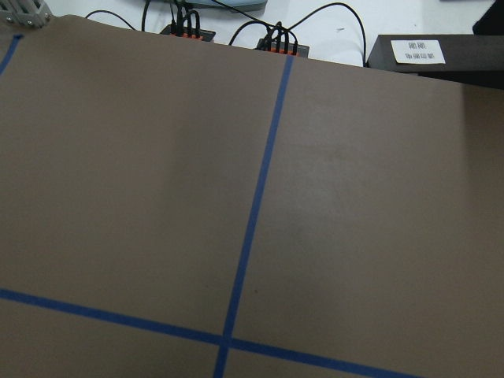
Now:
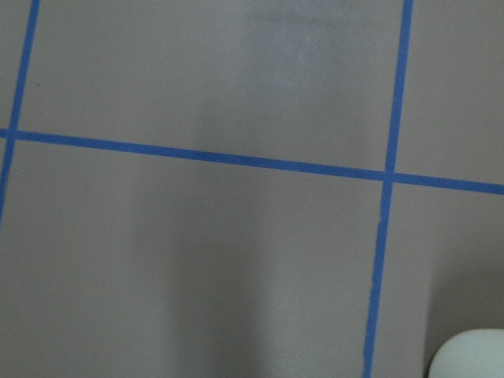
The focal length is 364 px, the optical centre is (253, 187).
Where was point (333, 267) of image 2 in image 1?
out of view
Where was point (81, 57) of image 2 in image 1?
[298, 269]
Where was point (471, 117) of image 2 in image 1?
out of view
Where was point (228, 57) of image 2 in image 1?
[441, 283]
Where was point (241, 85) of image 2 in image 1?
[456, 312]
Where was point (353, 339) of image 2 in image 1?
out of view
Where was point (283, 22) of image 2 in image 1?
[486, 254]
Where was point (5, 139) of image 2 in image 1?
[218, 346]
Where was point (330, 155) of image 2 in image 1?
out of view
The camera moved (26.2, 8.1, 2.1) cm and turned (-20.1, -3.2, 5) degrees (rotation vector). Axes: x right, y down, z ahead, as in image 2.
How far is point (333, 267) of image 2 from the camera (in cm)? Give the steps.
Same point in image 1: out of view, so can't triangulate
Depth ≈ 36.7 cm
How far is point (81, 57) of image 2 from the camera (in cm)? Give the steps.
Same point in image 1: (298, 269)
Lens distortion: small
With the camera's turn undone = (298, 269) rotated by (20.1, 3.2, -5) degrees = (320, 135)
Shift in x = 320 - 81 = 239 px
Pixels from centre = 320 - 253 = 67 px
Depth = (focal length * move right - pixels from centre * move ahead) / shift = (364 * 26.2 - 67 * 2.1) / 239 = (9536.8 - 140.7) / 239 = 9396.1 / 239 = 39.3 cm
